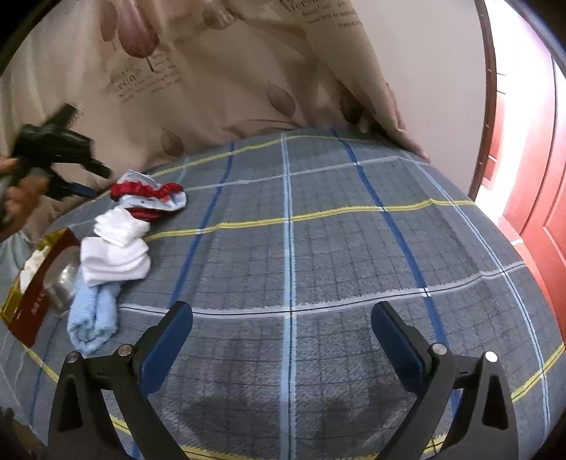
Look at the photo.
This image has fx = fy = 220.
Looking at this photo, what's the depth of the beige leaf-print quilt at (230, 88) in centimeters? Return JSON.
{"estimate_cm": 35.3}
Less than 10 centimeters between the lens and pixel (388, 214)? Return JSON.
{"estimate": false}
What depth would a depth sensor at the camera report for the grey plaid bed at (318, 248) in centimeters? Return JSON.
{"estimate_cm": 19.1}
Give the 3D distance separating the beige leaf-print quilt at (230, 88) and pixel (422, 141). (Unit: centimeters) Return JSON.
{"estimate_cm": 49.6}
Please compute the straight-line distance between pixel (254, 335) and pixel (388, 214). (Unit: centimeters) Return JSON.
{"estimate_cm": 17.3}
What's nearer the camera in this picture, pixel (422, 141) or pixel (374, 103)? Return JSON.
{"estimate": "pixel (374, 103)"}
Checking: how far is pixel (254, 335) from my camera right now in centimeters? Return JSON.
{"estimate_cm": 13.9}
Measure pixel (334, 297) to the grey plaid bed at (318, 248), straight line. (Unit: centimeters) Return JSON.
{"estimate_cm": 5.3}
